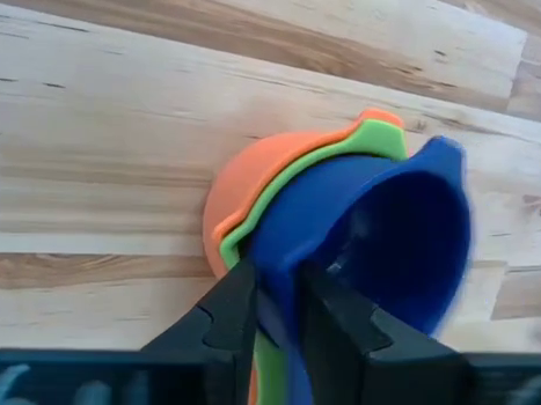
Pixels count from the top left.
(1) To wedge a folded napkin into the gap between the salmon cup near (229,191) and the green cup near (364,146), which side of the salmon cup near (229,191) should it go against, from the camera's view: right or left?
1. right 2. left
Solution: 1
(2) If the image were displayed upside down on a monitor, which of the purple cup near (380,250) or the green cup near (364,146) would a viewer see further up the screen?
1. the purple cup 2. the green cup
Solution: 1
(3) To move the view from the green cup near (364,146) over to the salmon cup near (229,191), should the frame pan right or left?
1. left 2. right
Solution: 1
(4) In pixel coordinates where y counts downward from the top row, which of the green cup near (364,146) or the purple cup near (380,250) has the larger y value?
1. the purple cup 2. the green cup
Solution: 1
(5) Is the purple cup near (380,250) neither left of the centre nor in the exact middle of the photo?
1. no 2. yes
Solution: 2
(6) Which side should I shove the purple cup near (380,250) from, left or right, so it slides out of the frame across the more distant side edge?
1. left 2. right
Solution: 2
